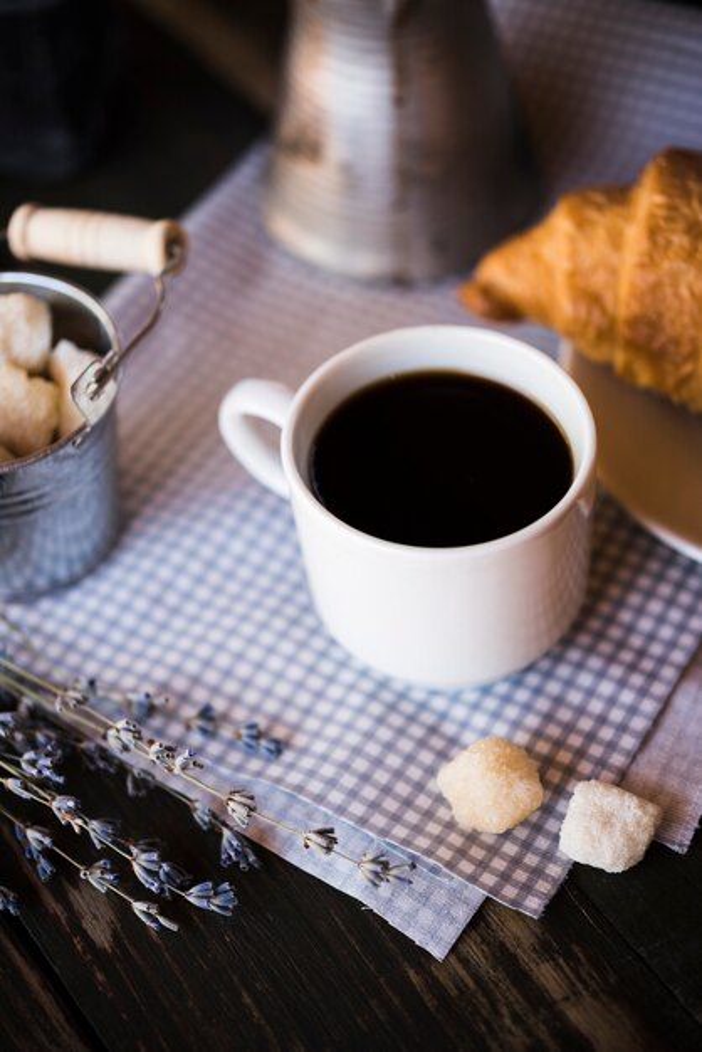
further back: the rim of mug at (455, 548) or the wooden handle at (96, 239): the wooden handle
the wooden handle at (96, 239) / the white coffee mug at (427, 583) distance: 6.1 inches
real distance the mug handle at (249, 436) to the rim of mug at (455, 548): 3.4 inches
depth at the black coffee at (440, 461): 20.5 inches
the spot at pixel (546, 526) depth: 19.1 inches
